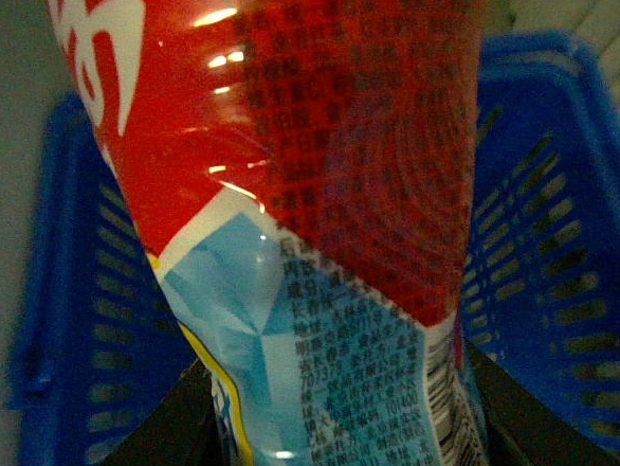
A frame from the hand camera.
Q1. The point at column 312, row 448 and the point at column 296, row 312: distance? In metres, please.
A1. 0.021 m.

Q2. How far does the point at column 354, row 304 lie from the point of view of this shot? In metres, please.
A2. 0.063 m.

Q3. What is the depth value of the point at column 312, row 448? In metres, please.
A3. 0.062 m.

